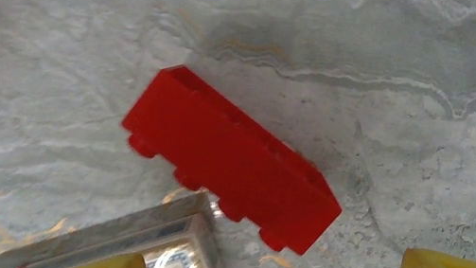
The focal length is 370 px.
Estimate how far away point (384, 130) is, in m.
0.134
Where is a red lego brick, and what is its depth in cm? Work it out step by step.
Pixel: (182, 120)
Opposite edges: (142, 95), (321, 232)
Span in pixels = sqrt((321 - 142)**2 + (232 - 95)**2) = 225 px
Actual span ~ 6.3 cm
Depth = focal length * actual span / span in pixels = 370 * 6.3 / 225 = 10.4 cm
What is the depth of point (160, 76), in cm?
9.5
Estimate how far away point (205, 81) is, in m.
0.126
